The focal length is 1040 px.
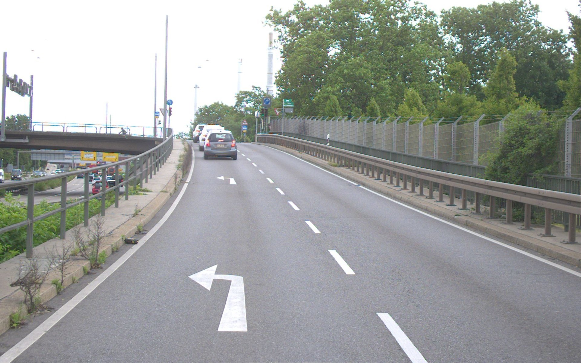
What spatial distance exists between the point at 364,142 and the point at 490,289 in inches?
1496

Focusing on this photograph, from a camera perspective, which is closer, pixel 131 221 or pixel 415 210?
pixel 131 221

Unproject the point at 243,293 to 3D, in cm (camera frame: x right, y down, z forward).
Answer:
(-50, 126, 1137)

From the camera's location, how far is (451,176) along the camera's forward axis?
26.5m

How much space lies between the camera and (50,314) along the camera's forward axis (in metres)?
9.58

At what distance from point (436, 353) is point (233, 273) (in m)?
5.23

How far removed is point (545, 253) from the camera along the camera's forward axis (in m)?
16.4

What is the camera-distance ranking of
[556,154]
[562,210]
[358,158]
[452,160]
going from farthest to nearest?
[358,158] > [452,160] > [556,154] > [562,210]

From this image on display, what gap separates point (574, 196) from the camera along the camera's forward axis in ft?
54.7

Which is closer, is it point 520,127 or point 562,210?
point 562,210

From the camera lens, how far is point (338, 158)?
161 feet

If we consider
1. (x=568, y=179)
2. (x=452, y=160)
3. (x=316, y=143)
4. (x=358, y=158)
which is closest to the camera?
(x=568, y=179)

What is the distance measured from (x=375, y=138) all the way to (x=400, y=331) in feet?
125

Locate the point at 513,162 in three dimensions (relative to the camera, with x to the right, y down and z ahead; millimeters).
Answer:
(4969, -343, 22907)

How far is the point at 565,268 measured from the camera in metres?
14.5

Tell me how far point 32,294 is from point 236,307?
201cm

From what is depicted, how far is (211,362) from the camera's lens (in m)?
7.70

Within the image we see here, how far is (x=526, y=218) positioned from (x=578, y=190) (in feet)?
8.34

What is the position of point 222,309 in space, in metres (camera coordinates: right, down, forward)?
(-0.65, 1.29, 10.28)

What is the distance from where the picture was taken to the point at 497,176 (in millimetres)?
23220

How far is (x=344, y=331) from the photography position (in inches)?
363

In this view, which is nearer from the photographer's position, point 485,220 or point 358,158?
point 485,220

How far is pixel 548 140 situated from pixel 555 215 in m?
1.55
